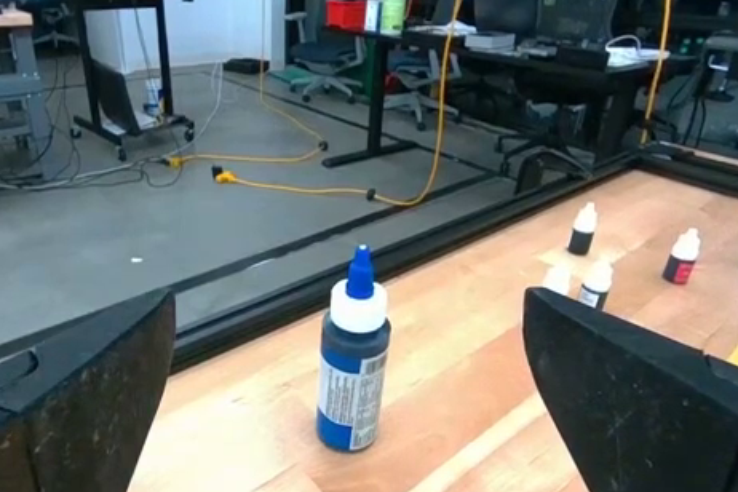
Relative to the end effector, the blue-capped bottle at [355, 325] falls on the right.
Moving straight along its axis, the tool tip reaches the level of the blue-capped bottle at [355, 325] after 12 cm.
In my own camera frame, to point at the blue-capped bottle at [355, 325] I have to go down.
